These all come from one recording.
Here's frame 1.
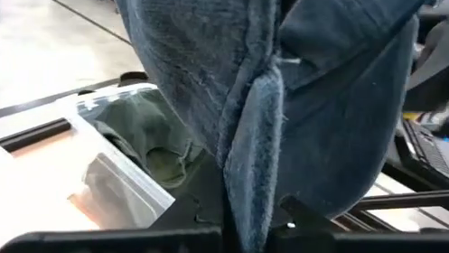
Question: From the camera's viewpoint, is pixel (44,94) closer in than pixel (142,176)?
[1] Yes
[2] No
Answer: 2

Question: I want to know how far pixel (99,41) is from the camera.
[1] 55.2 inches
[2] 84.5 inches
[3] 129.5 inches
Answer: 3

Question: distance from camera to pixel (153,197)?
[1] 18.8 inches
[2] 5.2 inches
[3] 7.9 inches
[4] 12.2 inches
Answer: 4

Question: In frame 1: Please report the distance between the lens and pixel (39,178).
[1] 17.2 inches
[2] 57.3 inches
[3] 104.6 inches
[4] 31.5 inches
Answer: 1

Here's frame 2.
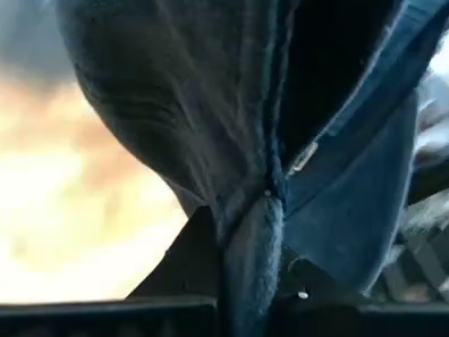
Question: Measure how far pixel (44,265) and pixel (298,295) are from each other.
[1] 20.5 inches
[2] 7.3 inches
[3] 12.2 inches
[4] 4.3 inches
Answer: 3

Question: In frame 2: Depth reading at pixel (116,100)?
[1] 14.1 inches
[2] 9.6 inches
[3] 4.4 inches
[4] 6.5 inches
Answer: 3

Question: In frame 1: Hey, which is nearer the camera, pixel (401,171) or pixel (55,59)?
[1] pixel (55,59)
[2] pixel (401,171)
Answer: 2

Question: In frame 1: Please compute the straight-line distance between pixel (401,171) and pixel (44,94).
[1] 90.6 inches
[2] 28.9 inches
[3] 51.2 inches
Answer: 1

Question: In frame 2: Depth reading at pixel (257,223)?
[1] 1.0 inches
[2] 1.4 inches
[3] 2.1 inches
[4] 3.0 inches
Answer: 4

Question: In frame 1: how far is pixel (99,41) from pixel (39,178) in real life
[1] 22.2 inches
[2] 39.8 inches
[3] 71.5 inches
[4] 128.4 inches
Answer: 4

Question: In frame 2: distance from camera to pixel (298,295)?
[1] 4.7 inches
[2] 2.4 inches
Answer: 2

